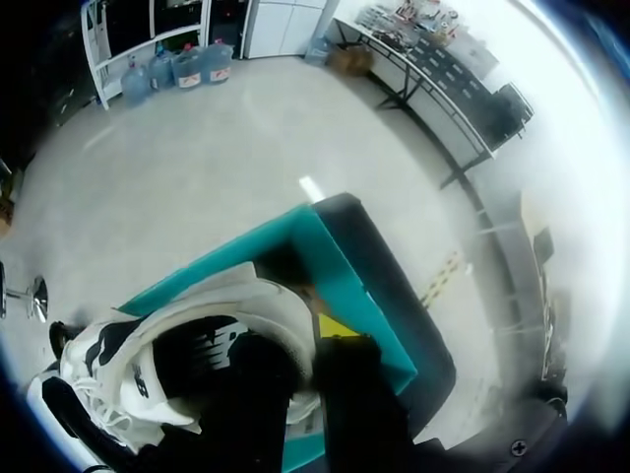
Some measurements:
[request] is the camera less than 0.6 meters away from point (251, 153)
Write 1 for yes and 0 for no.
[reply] 0
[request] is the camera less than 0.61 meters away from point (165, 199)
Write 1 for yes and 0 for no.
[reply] 0
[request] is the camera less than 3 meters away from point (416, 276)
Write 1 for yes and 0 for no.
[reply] 1
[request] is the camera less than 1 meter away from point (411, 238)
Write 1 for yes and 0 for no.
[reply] 0
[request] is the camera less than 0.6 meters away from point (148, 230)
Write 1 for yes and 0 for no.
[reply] 0
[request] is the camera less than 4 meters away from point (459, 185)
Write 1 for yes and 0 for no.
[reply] 1
